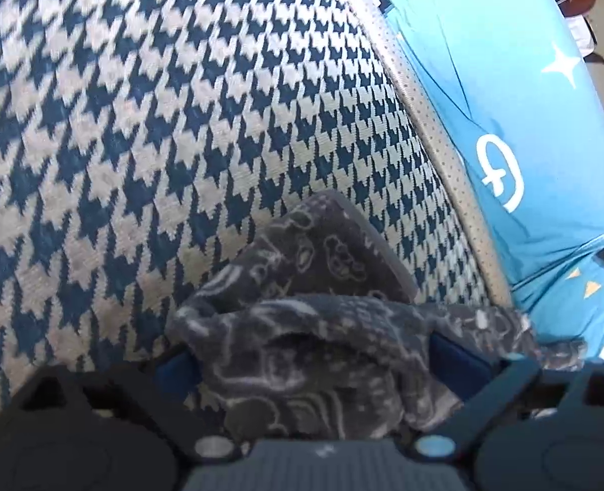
> What distance is the spot at pixel <182, 442> from the camera at?
[a] 114 mm
[b] 215 mm
[c] 61 mm
c
> Distance of the spot at pixel <345, 477> from the lens?
[a] 52 mm
[b] 105 mm
a
> From where the camera sits, does the spot at pixel <60, 191> lie nearer than the spot at pixel <578, 84>?
[a] No
[b] Yes
b
> Which one is more in the foreground, the spot at pixel <463, 413> or the spot at pixel <111, 264>?
[a] the spot at pixel <463, 413>
[b] the spot at pixel <111, 264>
a
> please estimate depth for the spot at pixel <170, 329>
[a] 135 mm
[b] 79 mm
[c] 46 mm
[d] 27 mm
a
